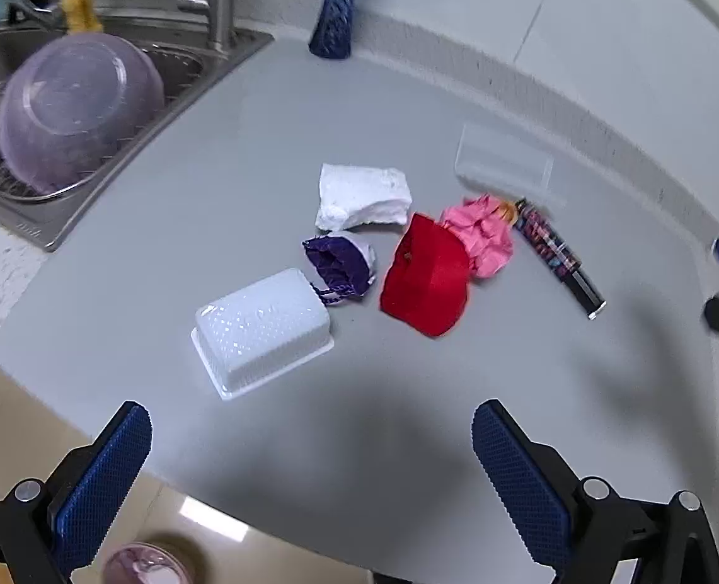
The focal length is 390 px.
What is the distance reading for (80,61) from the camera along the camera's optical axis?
0.258 m

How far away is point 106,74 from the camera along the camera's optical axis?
27.7 centimetres

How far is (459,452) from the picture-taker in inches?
8.99

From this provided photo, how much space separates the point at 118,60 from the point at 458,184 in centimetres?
36.4

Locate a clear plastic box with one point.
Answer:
(507, 162)

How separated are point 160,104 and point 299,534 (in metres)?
0.412

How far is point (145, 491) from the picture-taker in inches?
31.70

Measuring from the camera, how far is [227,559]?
0.774 meters

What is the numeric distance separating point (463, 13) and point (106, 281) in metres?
0.493

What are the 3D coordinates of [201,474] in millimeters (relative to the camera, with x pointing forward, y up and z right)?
(186, -103, -86)

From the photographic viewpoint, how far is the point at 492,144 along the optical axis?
382 millimetres

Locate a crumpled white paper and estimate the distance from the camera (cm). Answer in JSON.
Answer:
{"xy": [362, 196], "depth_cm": 27.0}

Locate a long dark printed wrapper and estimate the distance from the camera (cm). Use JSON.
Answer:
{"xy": [557, 256], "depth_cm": 31.6}

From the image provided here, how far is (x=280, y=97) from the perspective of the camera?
1.189 ft

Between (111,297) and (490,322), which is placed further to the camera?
(490,322)

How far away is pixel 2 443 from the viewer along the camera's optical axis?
2.340 feet

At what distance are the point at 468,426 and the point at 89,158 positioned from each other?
1.291 feet

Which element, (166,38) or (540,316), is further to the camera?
(166,38)

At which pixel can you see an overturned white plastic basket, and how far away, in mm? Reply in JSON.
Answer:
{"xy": [261, 329], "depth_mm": 200}

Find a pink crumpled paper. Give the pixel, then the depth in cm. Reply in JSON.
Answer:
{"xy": [479, 234], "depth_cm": 27.4}

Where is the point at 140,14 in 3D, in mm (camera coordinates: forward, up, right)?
(436, 463, -340)

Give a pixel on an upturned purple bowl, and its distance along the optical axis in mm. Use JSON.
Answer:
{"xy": [75, 109], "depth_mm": 265}
